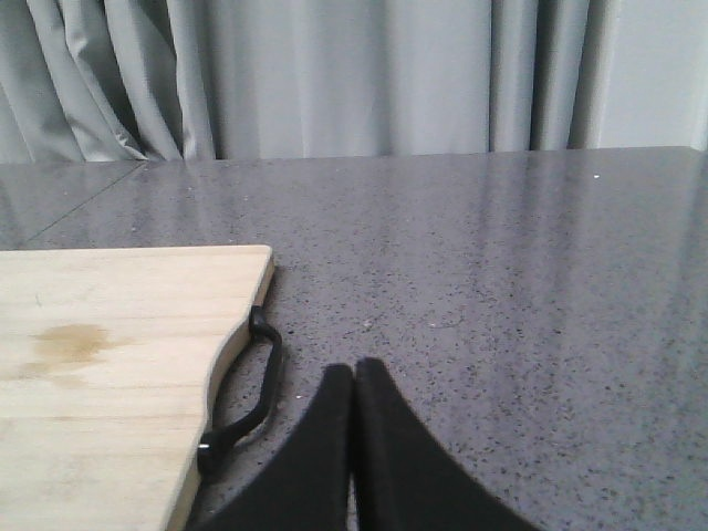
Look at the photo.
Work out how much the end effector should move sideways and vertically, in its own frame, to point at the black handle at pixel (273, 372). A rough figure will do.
4 centimeters left, 7 centimeters down
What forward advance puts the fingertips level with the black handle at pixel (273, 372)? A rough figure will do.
12 centimeters
